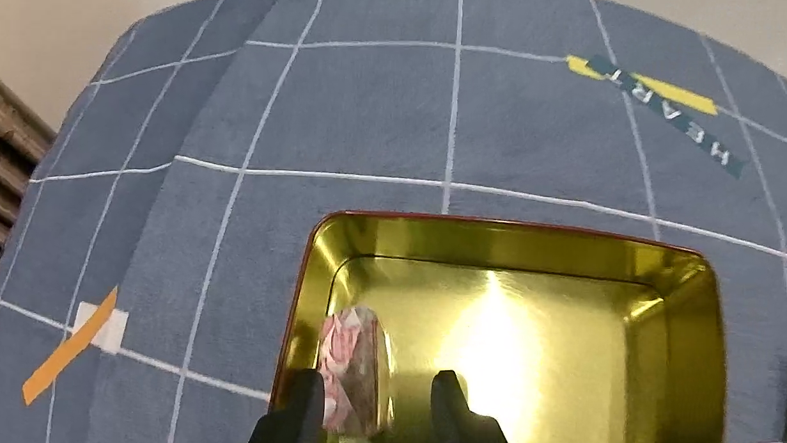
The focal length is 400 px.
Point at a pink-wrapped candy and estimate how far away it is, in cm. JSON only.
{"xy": [353, 365], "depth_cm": 14.7}
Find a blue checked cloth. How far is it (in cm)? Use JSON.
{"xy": [379, 115], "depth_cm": 23.0}
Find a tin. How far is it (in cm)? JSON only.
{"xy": [679, 294], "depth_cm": 14.7}
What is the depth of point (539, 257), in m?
0.16
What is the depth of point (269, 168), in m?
0.23
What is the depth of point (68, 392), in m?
0.20
